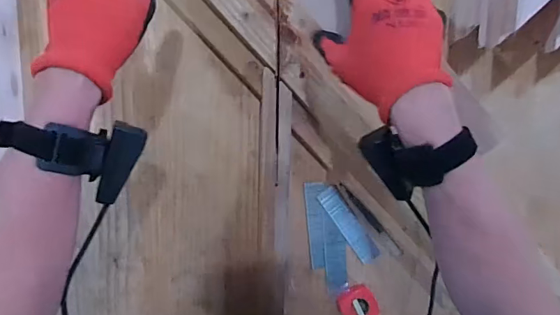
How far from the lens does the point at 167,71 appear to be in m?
0.522

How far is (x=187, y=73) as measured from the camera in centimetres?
52.2

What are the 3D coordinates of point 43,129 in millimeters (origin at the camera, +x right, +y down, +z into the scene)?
(-173, -20, 304)

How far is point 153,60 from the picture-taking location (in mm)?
520

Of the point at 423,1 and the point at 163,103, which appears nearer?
the point at 423,1

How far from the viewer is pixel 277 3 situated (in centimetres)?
50.7

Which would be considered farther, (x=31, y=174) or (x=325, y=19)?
(x=325, y=19)

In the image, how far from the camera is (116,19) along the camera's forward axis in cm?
33.2

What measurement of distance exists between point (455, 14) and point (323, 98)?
207 mm

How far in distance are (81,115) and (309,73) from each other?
0.886ft

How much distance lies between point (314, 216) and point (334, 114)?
135 mm

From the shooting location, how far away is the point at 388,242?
1.809 feet

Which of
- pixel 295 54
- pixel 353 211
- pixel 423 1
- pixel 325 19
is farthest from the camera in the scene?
pixel 353 211

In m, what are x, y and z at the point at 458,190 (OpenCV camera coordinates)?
(0.144, 0.027, 0.333)

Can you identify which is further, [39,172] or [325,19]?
[325,19]

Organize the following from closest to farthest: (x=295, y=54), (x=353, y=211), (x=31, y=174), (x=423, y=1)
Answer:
(x=31, y=174) → (x=423, y=1) → (x=295, y=54) → (x=353, y=211)

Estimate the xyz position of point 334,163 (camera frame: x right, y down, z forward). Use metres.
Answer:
(0.069, 0.008, 0.526)

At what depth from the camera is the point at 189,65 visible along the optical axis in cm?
52.2

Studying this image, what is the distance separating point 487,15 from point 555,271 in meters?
0.367

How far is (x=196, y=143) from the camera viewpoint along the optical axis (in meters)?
0.526

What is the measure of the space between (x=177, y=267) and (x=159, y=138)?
0.168 m

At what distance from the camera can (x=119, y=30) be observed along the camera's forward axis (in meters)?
0.332

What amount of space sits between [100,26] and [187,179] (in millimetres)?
239
